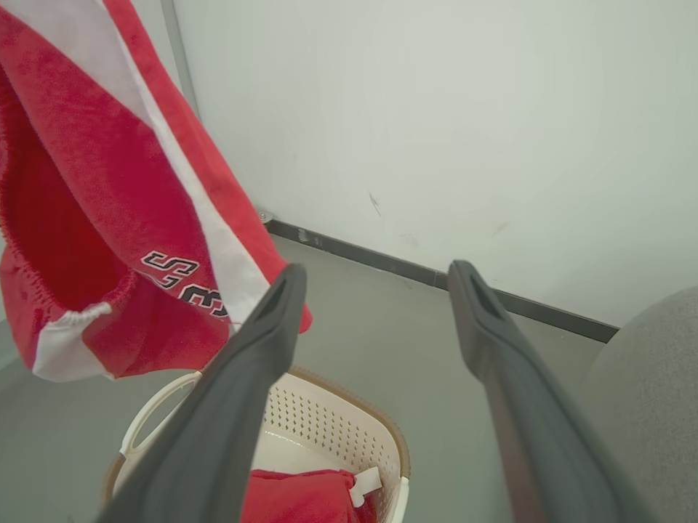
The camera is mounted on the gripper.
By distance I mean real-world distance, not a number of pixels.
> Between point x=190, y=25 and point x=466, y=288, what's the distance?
973 mm
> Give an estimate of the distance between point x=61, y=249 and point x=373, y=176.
673 mm
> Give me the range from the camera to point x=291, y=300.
97 mm
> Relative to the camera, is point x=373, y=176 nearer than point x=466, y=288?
no
